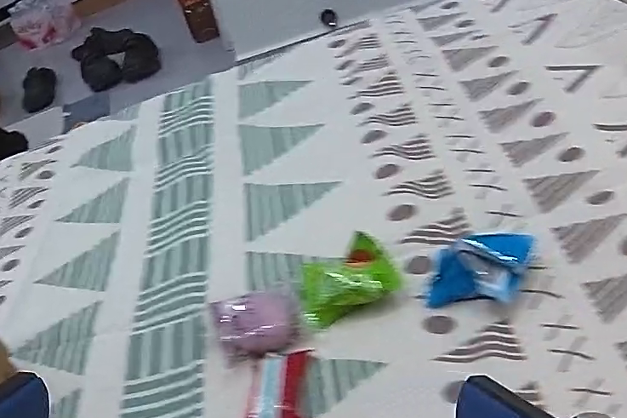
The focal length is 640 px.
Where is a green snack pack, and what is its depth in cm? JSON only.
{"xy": [334, 289], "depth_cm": 34.6}
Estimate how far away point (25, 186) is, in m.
0.62
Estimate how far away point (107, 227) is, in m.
0.52
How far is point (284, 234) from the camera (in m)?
0.42
